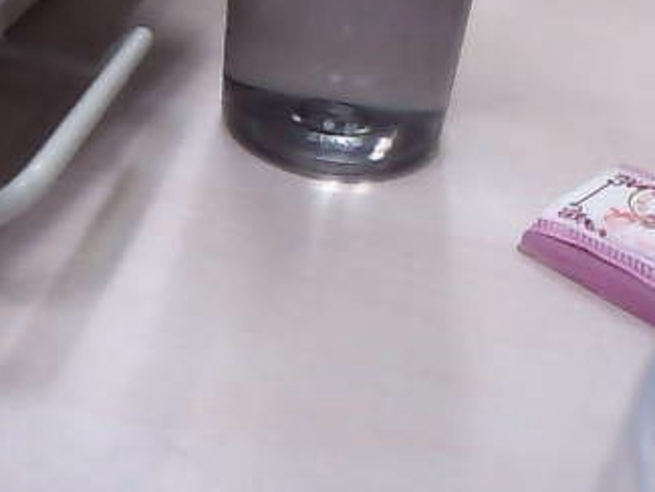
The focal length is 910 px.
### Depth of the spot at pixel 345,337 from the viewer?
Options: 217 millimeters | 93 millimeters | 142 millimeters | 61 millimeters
217 millimeters

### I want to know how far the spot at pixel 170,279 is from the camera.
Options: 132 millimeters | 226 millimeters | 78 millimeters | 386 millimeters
226 millimeters

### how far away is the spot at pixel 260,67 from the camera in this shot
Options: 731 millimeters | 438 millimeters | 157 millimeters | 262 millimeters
262 millimeters

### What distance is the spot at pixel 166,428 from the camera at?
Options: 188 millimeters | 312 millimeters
188 millimeters

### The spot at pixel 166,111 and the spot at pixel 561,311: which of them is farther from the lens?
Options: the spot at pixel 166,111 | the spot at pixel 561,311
the spot at pixel 166,111

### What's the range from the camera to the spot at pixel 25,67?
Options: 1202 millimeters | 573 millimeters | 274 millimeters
274 millimeters

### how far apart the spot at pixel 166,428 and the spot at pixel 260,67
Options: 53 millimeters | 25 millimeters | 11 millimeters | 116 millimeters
116 millimeters

